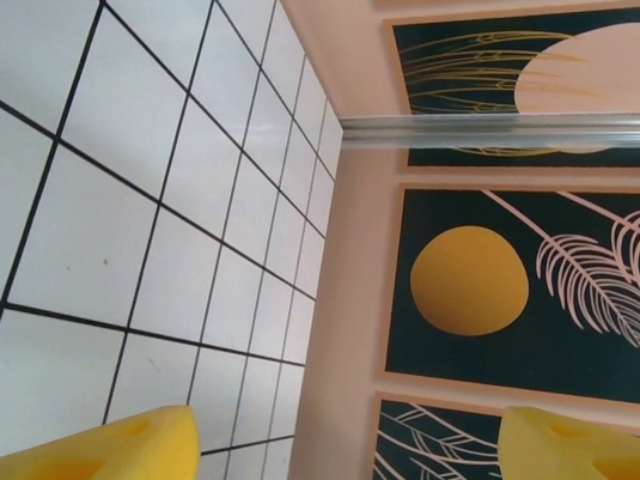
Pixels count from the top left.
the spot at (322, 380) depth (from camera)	72.6 cm
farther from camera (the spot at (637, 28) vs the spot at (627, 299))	The spot at (627, 299)
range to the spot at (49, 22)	28.1 cm
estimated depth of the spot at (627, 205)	69.2 cm
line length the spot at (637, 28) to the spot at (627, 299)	35.9 cm
